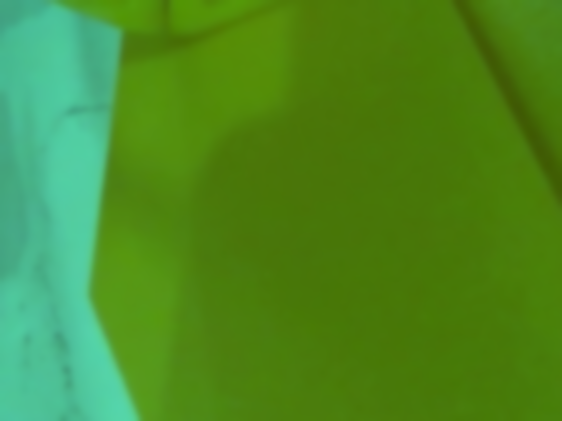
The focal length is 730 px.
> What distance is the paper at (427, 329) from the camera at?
Approx. 3.0 inches.
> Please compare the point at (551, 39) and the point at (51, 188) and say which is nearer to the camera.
The point at (551, 39).
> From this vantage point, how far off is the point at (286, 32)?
Approx. 3.6 inches.
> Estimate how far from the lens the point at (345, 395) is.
Approx. 3.1 inches.
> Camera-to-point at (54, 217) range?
Approx. 5.7 inches.
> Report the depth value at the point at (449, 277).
Approx. 3.0 inches.
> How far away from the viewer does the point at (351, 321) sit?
Approx. 3.2 inches.
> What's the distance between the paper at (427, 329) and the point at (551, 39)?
Approx. 1.3 inches.
